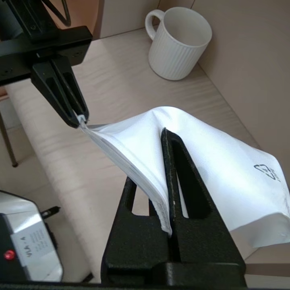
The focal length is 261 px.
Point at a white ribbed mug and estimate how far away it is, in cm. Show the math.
Position in the image: (178, 44)
Edges: (151, 46), (210, 40)
Span in the image = √((210 - 151)² + (46 - 40)²) = 59 px
Real span ≈ 10.7 cm
Distance from the camera = focal length · real span / span in the image = 261 · 10.7 / 59 = 47.3 cm
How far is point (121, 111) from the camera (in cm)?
46.1
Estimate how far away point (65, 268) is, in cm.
103.3
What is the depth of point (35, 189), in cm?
118.0
